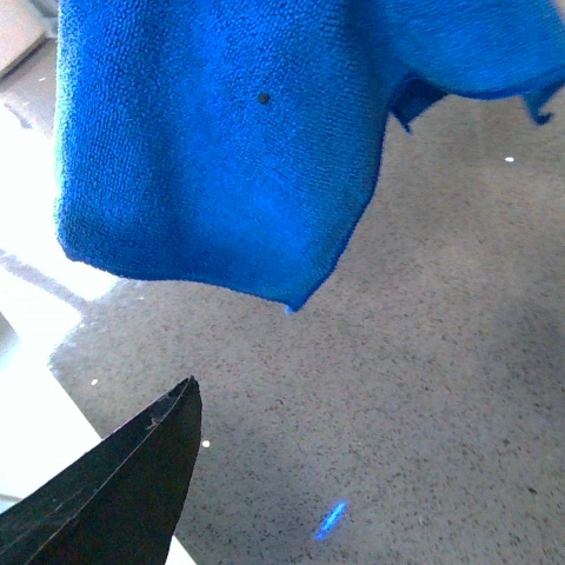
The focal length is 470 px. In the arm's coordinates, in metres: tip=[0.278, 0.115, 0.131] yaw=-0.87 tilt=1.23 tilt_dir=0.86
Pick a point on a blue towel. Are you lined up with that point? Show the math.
Blue towel: at (221, 123)
Spot straight below the gripper: (519, 557)
Gap right in the image ≈ -0.063 m
Gap up in the image ≈ 0.129 m
Image right, in the arm's axes = (cos(yaw), sin(yaw)) = (cos(-0.87), sin(-0.87)) = (0.645, -0.764)
Image up, in the arm's axes = (-sin(yaw), cos(yaw)) = (0.764, 0.645)
Move = gap right * image right + gap up * image up = -0.063 * (0.645, -0.764) + 0.129 * (0.764, 0.645) = (0.058, 0.131) m
New position = tip + move = (0.278, 0.115) + (0.058, 0.131) = (0.336, 0.246) m
Length of the move = sqrt(0.058^2 + 0.131^2) = 0.143 m
Lined up (within 0.02 m)? 0.143 >= 0.02, so no
